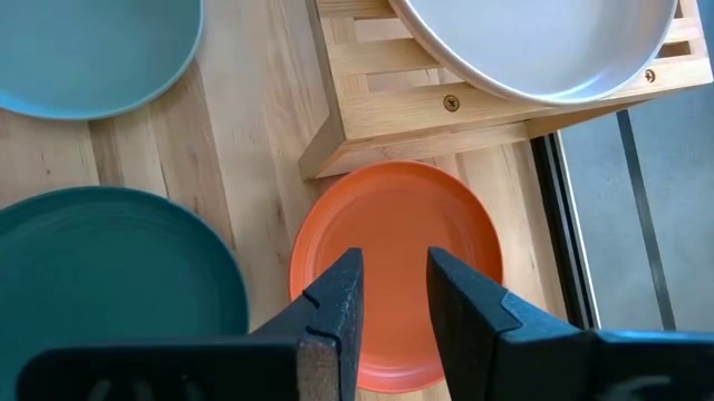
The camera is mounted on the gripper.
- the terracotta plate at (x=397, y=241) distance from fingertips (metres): 0.226
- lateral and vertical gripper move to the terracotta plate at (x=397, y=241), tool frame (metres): 0.021 to the right, then 0.096 down
